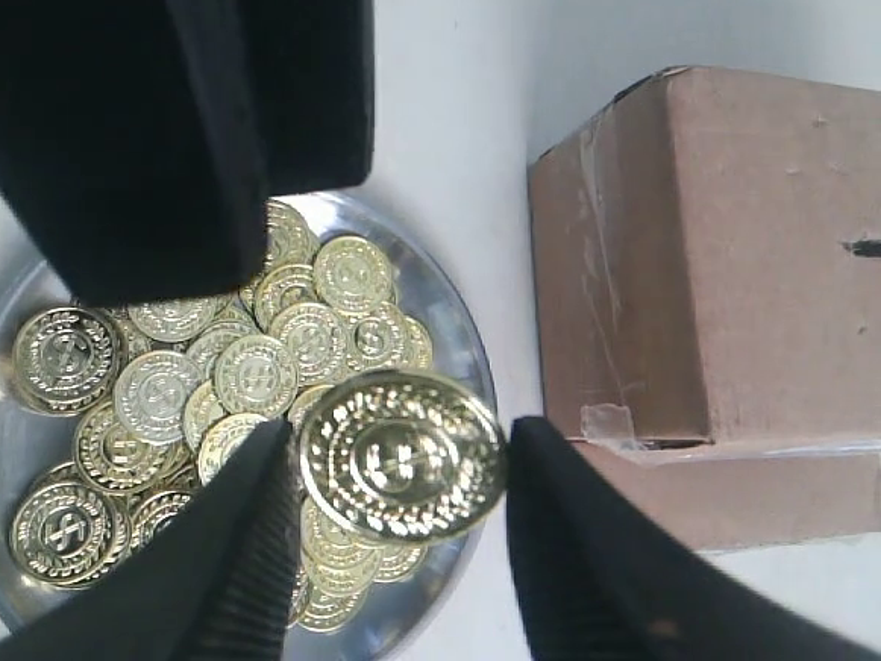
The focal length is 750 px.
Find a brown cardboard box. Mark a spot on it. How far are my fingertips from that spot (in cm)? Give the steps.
Where the fingertips would meet: pixel (402, 476), depth ~ 12.0 cm
Brown cardboard box: pixel (710, 300), depth ~ 25.7 cm
Forward = object depth - fingertip depth = 25.7 - 12.0 = 13.7 cm
Right of the fingertips ~ 10.7 cm
Down from the fingertips ~ -2.2 cm
Distance = sqrt(forward**2 + right**2 + down**2) = sqrt(13.7**2 + 10.7**2 + (-2.2)**2) = 17.5 cm
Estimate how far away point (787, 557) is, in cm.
37.2
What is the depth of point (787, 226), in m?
0.274
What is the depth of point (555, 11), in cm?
38.9
